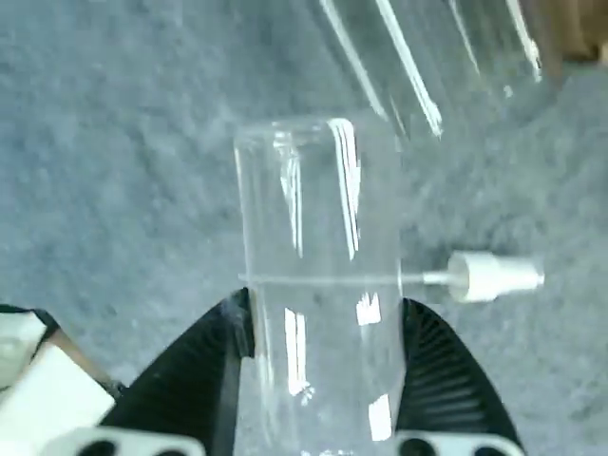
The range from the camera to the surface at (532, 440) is 27 cm.
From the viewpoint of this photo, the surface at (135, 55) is 17 cm away.
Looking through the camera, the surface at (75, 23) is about 16 cm away.
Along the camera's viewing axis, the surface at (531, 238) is 22 cm out.
